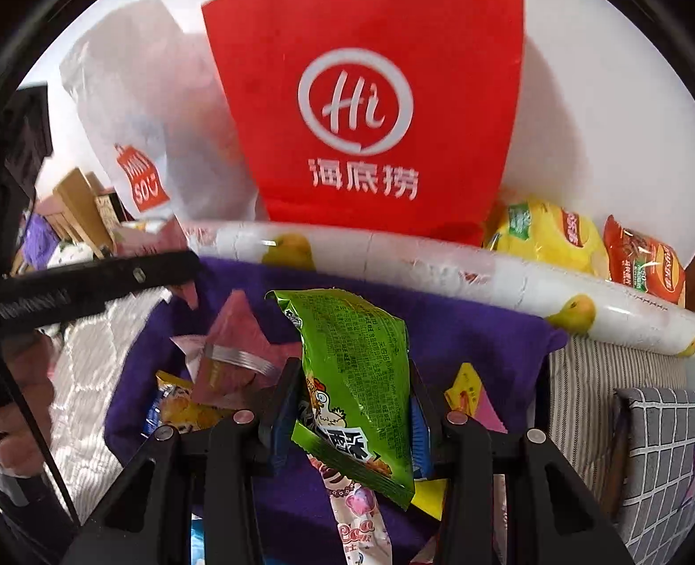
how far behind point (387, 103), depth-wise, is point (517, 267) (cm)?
2.3 centimetres.
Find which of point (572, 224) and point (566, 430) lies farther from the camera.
Point (572, 224).
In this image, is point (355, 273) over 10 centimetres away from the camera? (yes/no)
Yes.
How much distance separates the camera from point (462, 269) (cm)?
18.4 centimetres.
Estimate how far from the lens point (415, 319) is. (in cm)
20.1 centimetres.
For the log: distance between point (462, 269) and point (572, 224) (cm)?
16.8 centimetres.
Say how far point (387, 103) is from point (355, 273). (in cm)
12.8 centimetres.
